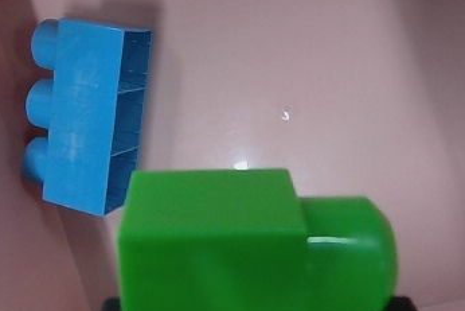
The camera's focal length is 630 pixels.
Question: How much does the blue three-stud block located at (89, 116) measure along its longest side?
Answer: approximately 9.4 cm

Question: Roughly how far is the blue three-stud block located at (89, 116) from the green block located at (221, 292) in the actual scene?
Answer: approximately 19.3 cm

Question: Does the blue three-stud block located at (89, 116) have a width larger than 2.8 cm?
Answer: yes

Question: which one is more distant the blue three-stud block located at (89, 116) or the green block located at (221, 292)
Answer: the blue three-stud block

